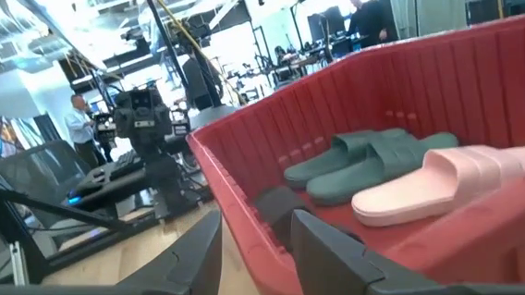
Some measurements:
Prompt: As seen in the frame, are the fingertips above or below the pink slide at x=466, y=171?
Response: In the frame, the fingertips are below the pink slide at x=466, y=171.

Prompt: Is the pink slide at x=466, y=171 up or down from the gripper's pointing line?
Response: In gripper coordinates, pointing straight at the pink slide at x=466, y=171 requires the gripper to move down.

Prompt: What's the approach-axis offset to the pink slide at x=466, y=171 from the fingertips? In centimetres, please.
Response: About 25.8cm along the axis.

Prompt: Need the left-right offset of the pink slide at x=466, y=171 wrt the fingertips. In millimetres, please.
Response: 285mm right to line up with the pink slide at x=466, y=171.

